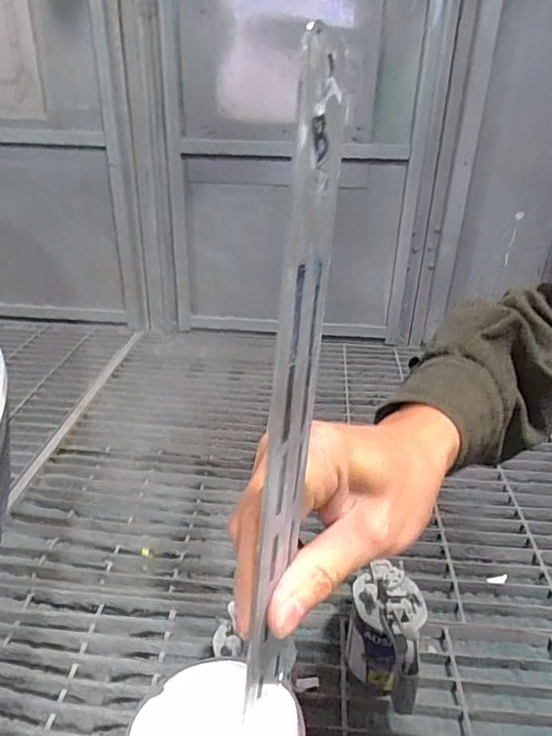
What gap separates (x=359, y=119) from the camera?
4.870 feet

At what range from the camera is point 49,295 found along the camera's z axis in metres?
1.893

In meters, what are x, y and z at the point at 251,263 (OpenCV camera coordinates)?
(-0.081, -0.346, 1.756)

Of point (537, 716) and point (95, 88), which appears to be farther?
point (95, 88)

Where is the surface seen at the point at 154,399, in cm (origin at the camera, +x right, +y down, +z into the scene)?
(-34.4, 8.9, 149.8)

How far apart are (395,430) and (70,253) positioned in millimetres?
1757

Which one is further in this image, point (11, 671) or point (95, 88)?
point (95, 88)

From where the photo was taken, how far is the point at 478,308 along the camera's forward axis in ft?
1.178

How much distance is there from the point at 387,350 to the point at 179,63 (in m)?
1.126

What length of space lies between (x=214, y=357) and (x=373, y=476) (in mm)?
1473

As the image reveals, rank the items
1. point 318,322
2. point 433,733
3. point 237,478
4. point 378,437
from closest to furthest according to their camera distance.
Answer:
1. point 318,322
2. point 378,437
3. point 433,733
4. point 237,478

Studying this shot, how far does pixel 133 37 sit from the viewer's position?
153.9 cm

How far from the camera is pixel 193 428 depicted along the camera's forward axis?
140.7 centimetres

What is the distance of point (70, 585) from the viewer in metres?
0.991

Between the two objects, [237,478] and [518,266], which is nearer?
[237,478]

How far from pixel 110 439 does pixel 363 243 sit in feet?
3.107

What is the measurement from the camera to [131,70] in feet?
5.143

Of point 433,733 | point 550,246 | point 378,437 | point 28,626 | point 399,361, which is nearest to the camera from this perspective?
point 378,437

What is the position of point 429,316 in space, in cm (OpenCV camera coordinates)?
(52.8, -17.6, 181.9)

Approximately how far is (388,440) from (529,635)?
0.889m

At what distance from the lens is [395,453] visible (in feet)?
0.835

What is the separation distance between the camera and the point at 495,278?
1745 millimetres

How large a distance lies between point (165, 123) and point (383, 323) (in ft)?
3.087
